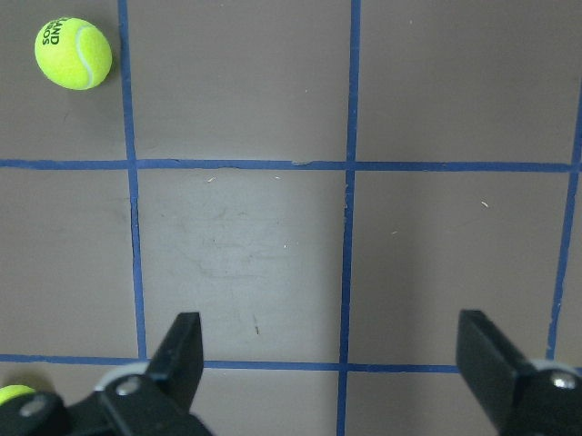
the surface at <335, 360> depth (from camera): 19.8 inches
Euclidean the surface at <275, 70>–the surface at <316, 81>: 1.8 inches
the surface at <335, 360>–the surface at <358, 163> distance: 9.2 inches
the surface at <338, 92> camera distance: 17.6 inches
